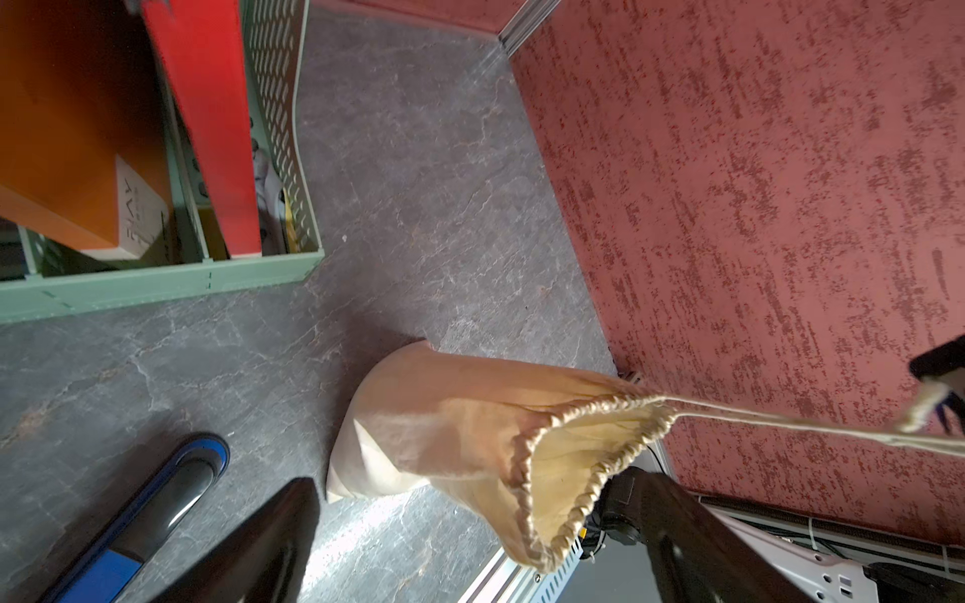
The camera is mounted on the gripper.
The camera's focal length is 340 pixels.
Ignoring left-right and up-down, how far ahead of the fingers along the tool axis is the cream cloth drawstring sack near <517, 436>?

Approximately 0.040 meters.

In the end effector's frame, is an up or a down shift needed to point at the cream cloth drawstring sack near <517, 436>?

Down.

